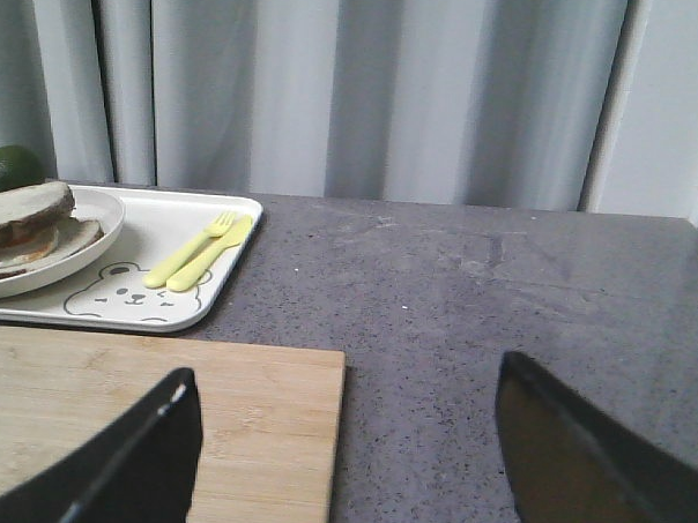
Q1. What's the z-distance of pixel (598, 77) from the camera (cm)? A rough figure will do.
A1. ~66 centimeters

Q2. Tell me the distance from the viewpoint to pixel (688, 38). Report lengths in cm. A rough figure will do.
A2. ~62 centimeters

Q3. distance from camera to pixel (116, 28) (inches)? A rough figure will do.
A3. ~26 inches

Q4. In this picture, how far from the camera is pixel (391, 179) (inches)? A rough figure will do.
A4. ~29 inches

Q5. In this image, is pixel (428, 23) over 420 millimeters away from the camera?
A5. Yes

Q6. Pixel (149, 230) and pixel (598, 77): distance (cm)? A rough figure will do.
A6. ~54 centimeters

